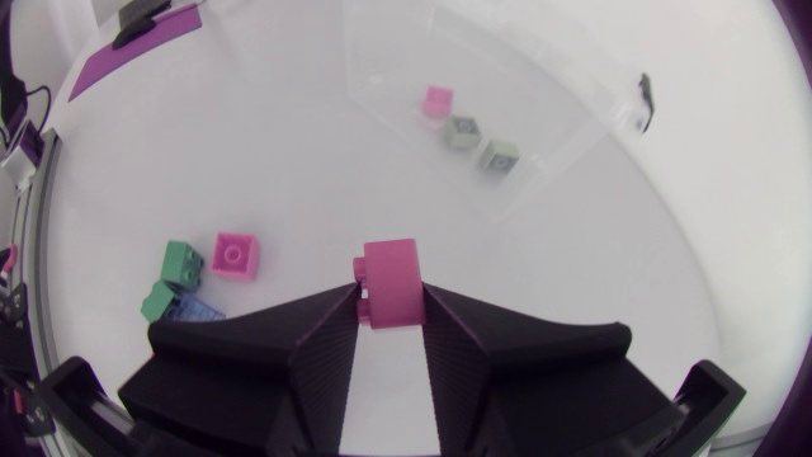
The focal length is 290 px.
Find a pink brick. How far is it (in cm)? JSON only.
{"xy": [395, 272], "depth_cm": 10.4}
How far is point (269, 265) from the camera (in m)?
0.21
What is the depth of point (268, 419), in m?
0.03
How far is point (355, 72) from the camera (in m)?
0.28
